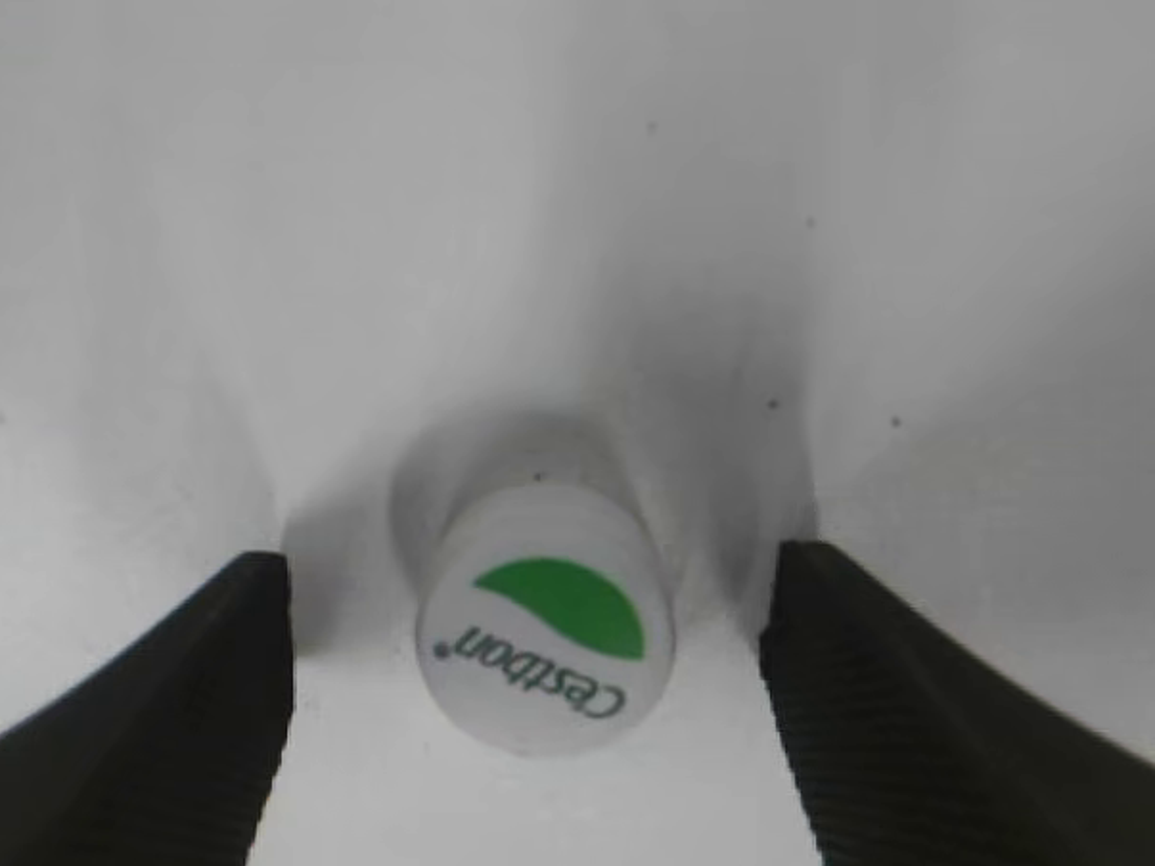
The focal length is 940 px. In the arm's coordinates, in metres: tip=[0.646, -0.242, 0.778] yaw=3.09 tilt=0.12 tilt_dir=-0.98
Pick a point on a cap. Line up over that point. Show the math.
Cap: at (539, 617)
Where the gripper would land: (538, 621)
Offset right in the picture ≈ 0.001 m
Offset up in the picture ≈ 0.014 m
Picture right, in the arm's axes = (cos(yaw), sin(yaw)) = (cos(3.09), sin(3.09)) = (-0.999, 0.052)
Picture up, in the arm's axes = (-sin(yaw), cos(yaw)) = (-0.052, -0.999)
Move = offset right · picture right + offset up · picture up = 0.001 · (-0.999, 0.052) + 0.014 · (-0.052, -0.999) = (-0.002, -0.014) m
Goal = tip + move = (0.646, -0.242) + (-0.002, -0.014) = (0.644, -0.256) m
Distance to move = √((-0.002)² + (-0.014)²) = 0.014 m
Lined up to begin with (within 0.02 m)? 0.014 < 0.02, so yes
